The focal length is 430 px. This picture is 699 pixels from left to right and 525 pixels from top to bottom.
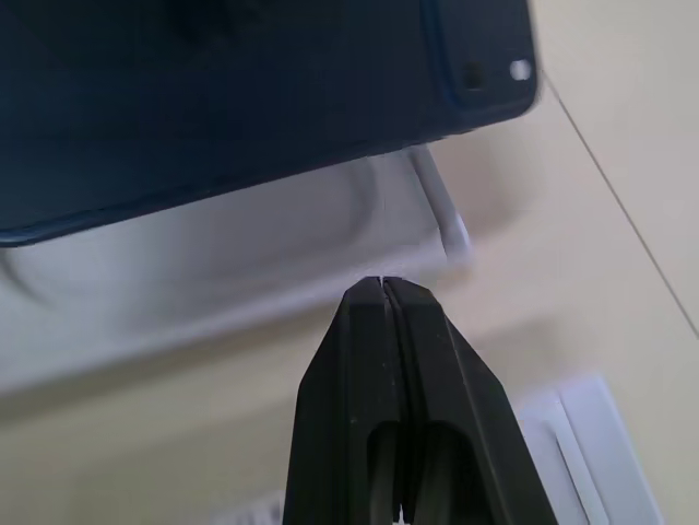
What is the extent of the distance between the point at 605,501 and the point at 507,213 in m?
0.127

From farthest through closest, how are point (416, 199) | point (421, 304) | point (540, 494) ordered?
point (416, 199) → point (421, 304) → point (540, 494)

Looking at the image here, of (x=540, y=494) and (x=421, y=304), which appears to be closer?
(x=540, y=494)

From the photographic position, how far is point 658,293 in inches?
8.84

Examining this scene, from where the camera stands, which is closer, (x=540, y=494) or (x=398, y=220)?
(x=540, y=494)

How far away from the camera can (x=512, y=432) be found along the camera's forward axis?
0.061 metres

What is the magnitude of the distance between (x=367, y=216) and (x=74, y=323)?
115mm

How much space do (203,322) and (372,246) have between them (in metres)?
0.074

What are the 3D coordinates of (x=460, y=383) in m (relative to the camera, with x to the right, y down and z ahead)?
(0.017, 0.018, 0.064)

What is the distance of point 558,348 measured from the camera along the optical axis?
0.191 m

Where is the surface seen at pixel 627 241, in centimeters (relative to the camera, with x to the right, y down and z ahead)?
(15.4, -1.1, 23.2)

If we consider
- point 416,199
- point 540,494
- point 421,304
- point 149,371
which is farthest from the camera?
point 416,199

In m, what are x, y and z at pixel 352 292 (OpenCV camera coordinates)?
(0.002, 0.006, 0.084)

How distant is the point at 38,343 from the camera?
0.445 ft

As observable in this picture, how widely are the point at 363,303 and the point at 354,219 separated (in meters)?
0.107

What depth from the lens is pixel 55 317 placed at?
0.139 meters

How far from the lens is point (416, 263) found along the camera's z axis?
186mm

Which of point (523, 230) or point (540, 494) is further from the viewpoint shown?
point (523, 230)

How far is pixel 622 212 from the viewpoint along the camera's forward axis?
0.783ft

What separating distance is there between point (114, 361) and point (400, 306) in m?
0.108

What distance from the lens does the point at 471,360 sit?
7.1 cm

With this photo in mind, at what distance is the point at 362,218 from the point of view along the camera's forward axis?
0.184m

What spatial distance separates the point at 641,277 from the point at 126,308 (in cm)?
24.5
